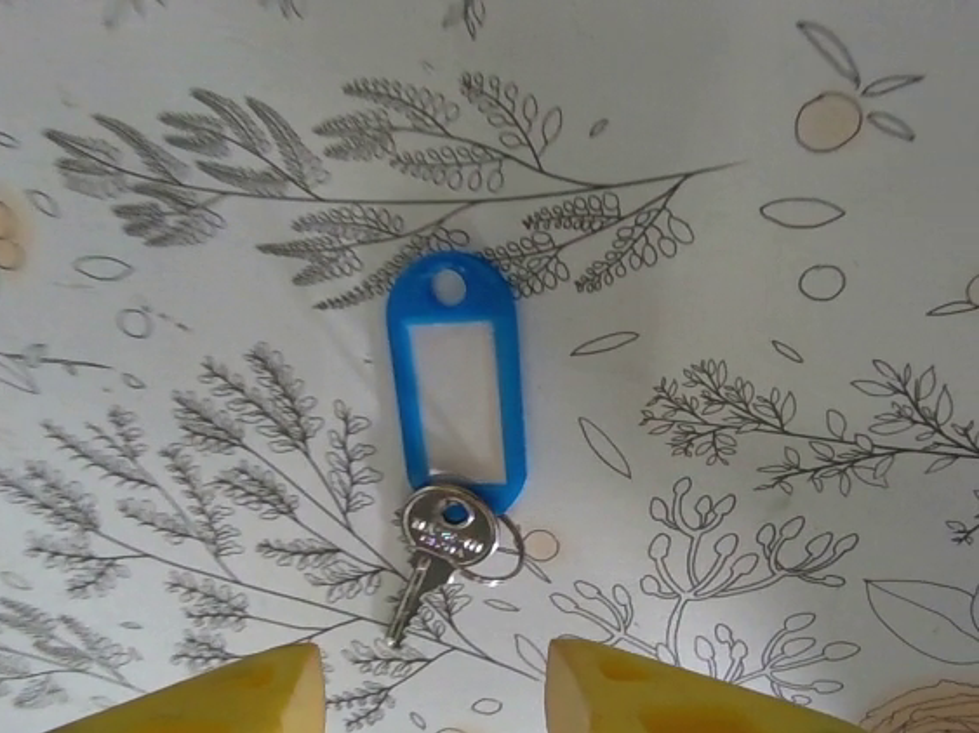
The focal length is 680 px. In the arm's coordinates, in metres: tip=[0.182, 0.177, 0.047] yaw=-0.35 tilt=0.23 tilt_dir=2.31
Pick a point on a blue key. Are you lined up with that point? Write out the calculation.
Blue key: pixel (452, 391)
Going straight down, the gripper lands at: (472, 546)
Offset right in the picture: about -0.004 m
Offset up in the picture: about 0.029 m
Picture right, in the arm's axes = (cos(yaw), sin(yaw)) = (cos(-0.35), sin(-0.35)) = (0.939, -0.343)
Picture up, in the arm's axes = (-sin(yaw), cos(yaw)) = (0.343, 0.939)
Move = offset right * picture right + offset up * picture up = -0.004 * (0.939, -0.343) + 0.029 * (0.343, 0.939) = (0.006, 0.029) m
Goal = tip + move = (0.182, 0.177) + (0.006, 0.029) = (0.188, 0.206) m
Length of the move = sqrt(0.006^2 + 0.029^2) = 0.030 m
Lined up (within 0.02 m)? 0.030 >= 0.02, so no
